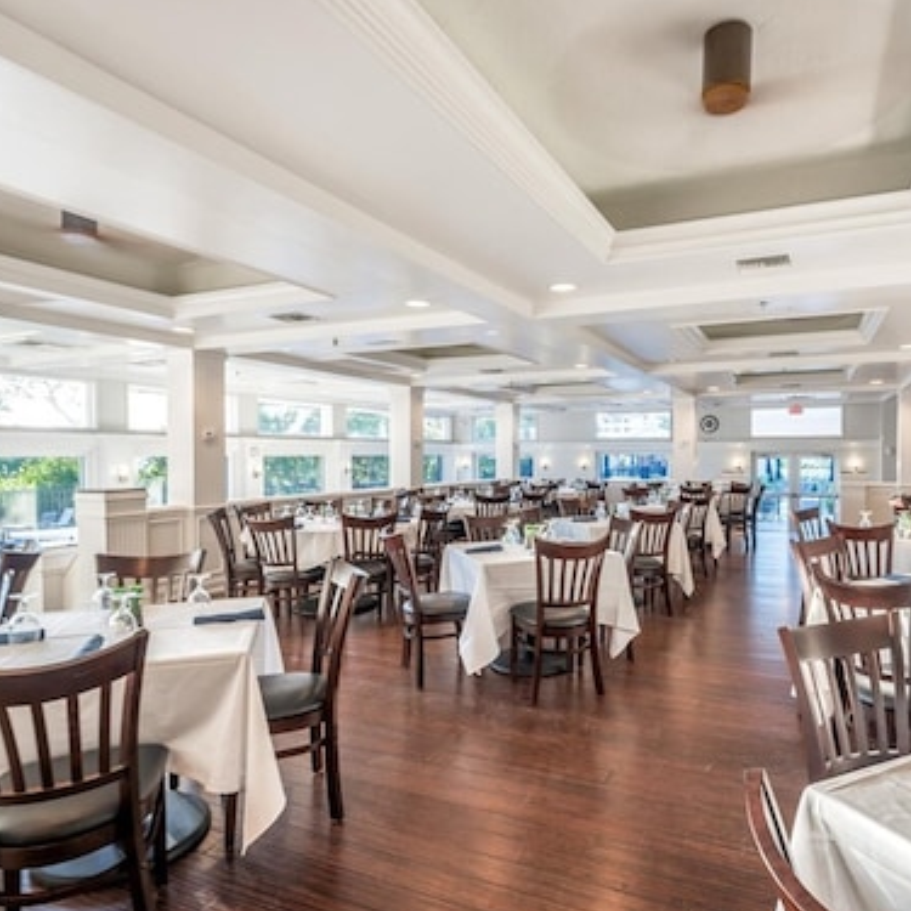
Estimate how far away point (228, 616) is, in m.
2.686
